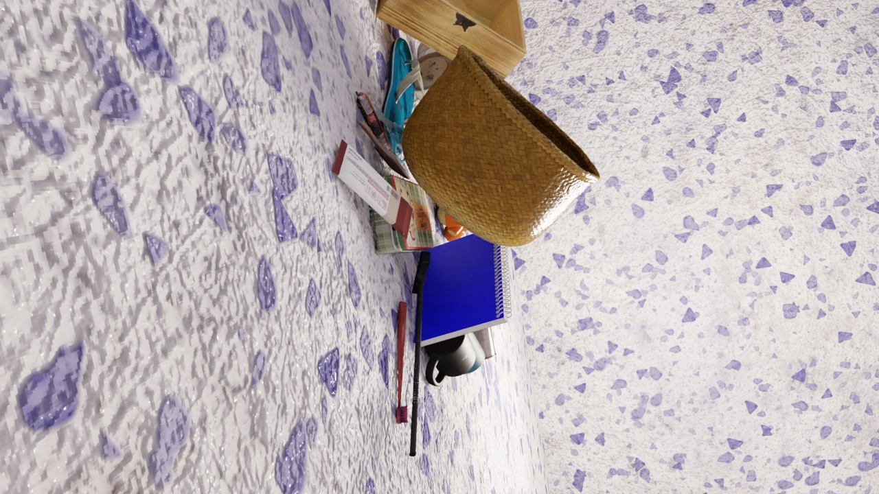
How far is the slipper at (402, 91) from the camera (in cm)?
113.9
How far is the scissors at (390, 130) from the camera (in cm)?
101.8
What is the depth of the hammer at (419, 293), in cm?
93.3
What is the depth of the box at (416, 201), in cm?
99.3
